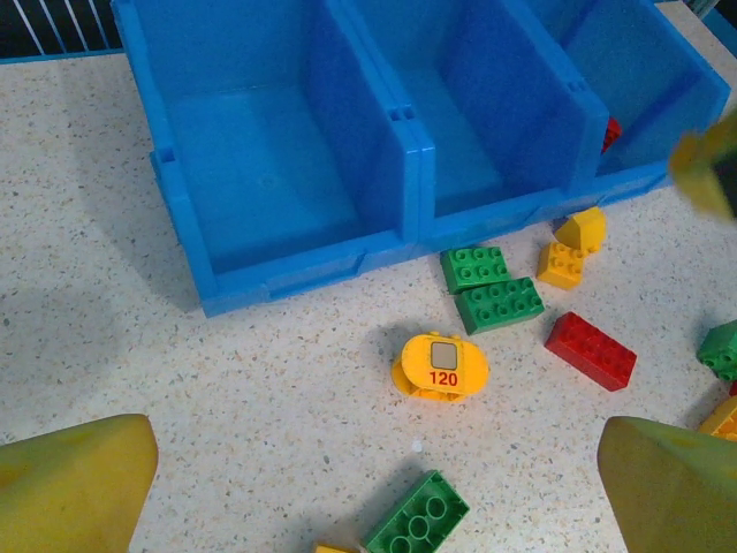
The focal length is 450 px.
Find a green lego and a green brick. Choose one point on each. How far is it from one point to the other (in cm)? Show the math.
Green lego: at (717, 351), depth ≈ 37.1 cm
Green brick: at (502, 304), depth ≈ 35.1 cm
Offset across the image ≈ 19.2 cm
Depth offset = 37.1 - 35.1 = 2.0 cm
Distance = √(offset across the image² + depth offset²) = √(19.2² + 2.0²) = 19.3 cm
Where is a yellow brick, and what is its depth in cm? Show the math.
Pixel: (561, 264)
Opposite edges: (539, 258), (581, 272)
Apparent size = √((581 - 539)² + (272 - 258)²) = 44 px
True size ≈ 3.7 cm
Distance from the camera = focal length · true size / apparent size = 450 · 3.7 / 44 = 37.8 cm
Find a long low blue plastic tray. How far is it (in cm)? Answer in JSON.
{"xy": [341, 138], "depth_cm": 37.6}
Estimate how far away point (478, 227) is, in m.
0.348
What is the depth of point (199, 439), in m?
0.289
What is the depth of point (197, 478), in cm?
27.9
